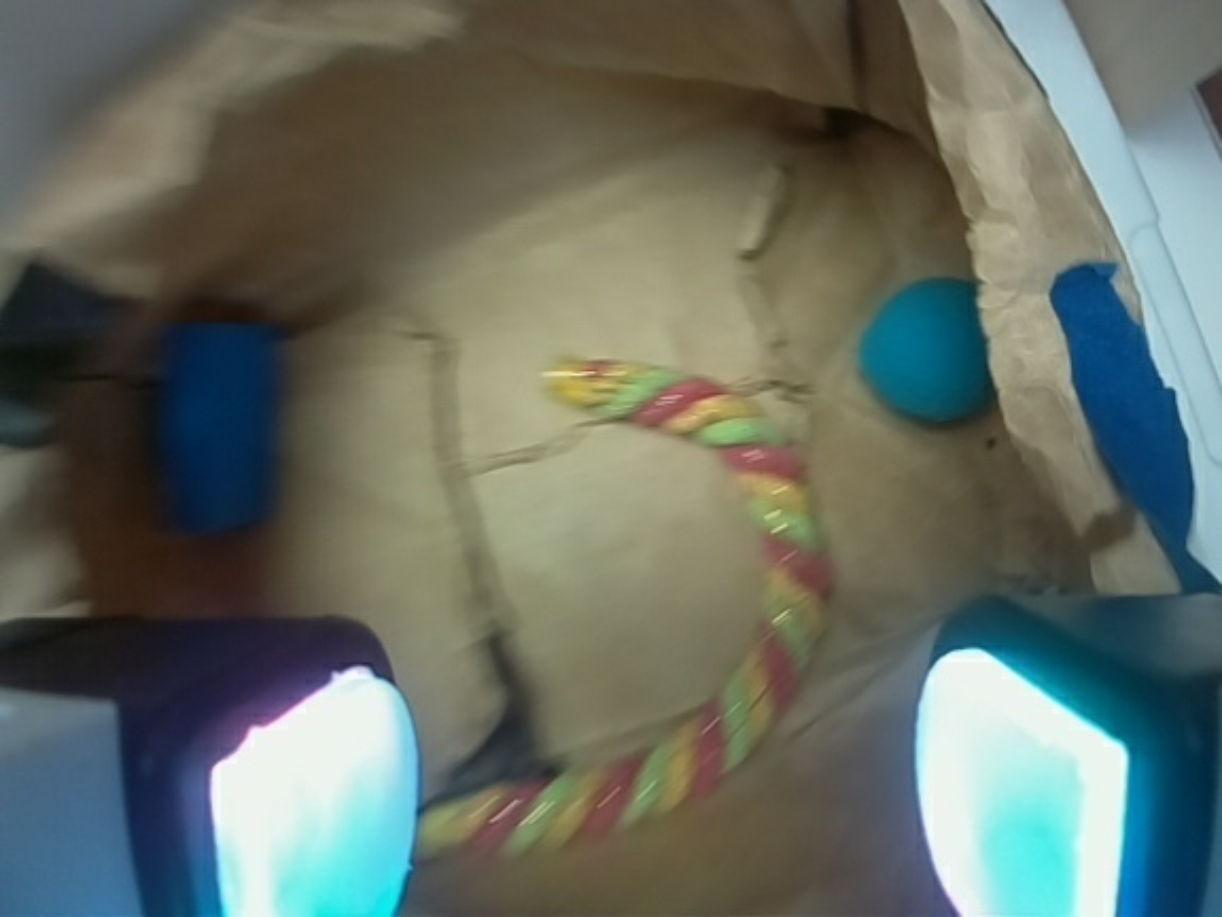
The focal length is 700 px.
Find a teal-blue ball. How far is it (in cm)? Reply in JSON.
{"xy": [928, 349], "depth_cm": 18.7}
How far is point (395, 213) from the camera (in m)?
0.214
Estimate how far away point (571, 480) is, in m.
0.215
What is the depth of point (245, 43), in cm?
13.8
